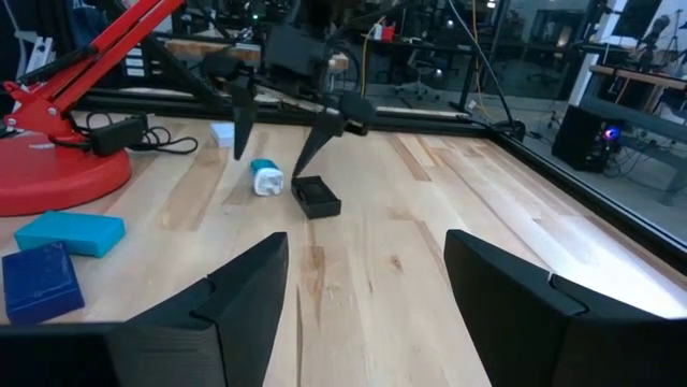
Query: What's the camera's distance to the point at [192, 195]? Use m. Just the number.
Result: 0.364
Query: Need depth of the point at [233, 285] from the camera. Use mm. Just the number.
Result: 71
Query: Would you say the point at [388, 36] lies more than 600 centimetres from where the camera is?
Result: Nope.
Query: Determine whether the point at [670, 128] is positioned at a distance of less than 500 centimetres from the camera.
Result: Yep.
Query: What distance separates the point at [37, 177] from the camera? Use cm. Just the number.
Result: 31.2
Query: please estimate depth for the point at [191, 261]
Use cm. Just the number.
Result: 27.3
